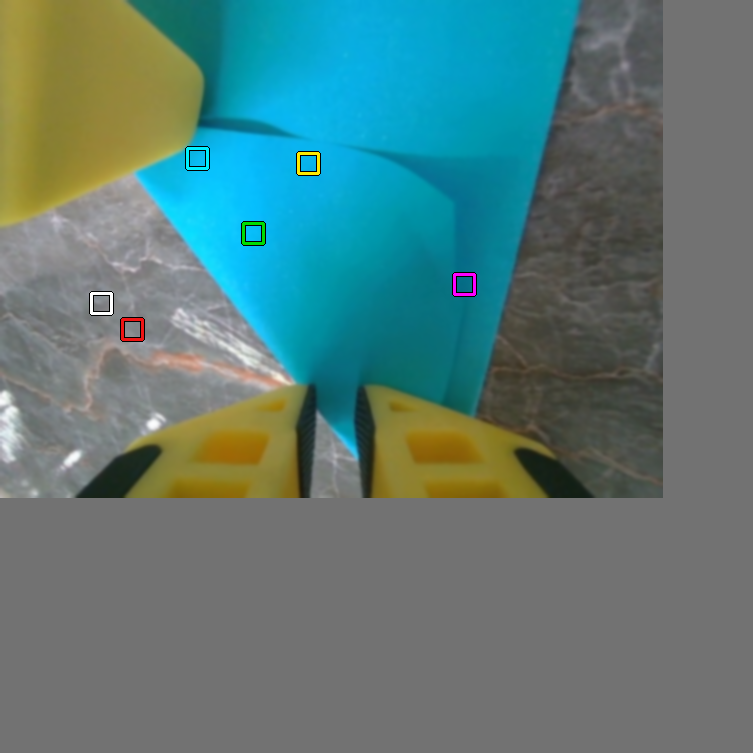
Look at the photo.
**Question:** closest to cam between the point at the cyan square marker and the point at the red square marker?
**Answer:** the point at the cyan square marker

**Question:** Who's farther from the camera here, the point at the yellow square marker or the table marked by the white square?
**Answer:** the table marked by the white square

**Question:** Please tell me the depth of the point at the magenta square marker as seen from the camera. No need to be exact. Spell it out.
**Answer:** three inches

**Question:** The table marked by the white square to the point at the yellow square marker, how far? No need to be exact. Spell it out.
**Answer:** three inches

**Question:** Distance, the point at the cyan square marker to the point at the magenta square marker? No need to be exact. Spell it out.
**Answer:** two inches

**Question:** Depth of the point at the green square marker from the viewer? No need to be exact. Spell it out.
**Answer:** three inches

